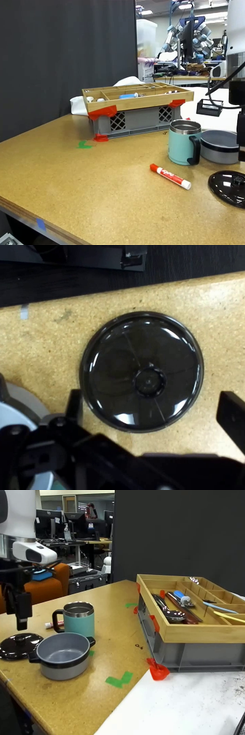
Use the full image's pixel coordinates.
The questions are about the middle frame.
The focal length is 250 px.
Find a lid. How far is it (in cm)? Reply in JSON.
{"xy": [141, 372], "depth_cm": 24.4}
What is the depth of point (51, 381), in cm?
25.1
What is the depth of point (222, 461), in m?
0.094
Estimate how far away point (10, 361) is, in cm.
24.3
